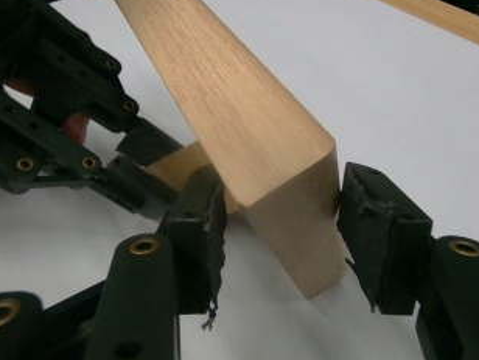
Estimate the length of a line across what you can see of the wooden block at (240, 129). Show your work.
Actual size ≈ 2.7 cm
Edge pixels: (206, 152), (292, 96)
Size in pixels = √((292 - 206)² + (152 - 96)²) = 103 px
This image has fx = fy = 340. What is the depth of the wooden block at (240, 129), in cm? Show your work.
Depth = focal length · actual size / size in pixels = 340 · 2.7 / 103 = 8.9 cm
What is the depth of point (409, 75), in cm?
29.3
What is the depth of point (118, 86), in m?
0.177
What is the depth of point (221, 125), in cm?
9.0
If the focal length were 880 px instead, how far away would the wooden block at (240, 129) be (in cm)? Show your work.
Depth = focal length · actual size / size in pixels = 880 · 2.7 / 103 = 23.1 cm
